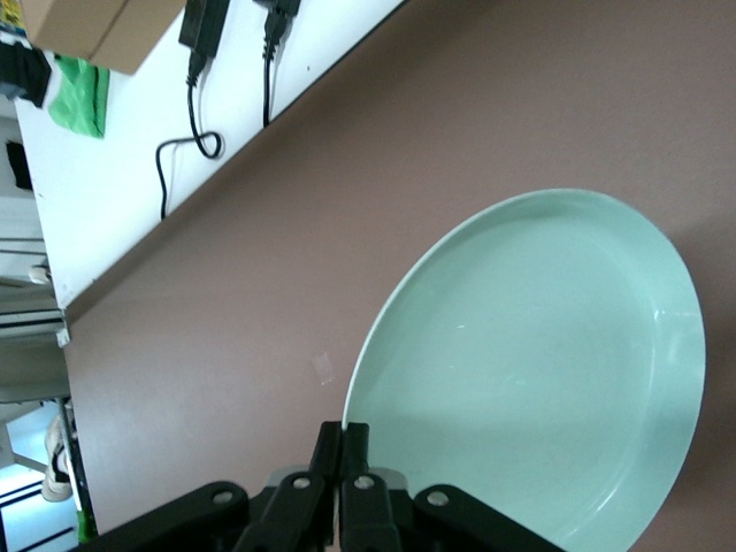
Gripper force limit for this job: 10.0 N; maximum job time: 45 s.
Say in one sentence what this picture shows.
A black robot gripper is at the rim of a light green plate on a brown surface, with cables and other items on a white surface behind.
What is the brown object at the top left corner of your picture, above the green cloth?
It looks like part of a cardboard box.
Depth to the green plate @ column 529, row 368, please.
19.3 centimetres
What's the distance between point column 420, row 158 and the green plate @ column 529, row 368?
24.8 centimetres
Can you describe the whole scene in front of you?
My black gripper is at the edge of a pale mint green plate on a plain brown surface. Beyond it is a white surface with black cables and adapters, a green cloth and part of a cardboard box. The far left shows a cluttered background that is harder to make out.
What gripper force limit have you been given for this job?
My gripper force limit for this job is 10.0 N.
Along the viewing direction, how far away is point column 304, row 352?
48.8 centimetres
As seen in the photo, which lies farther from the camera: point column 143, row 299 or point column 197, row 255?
point column 143, row 299
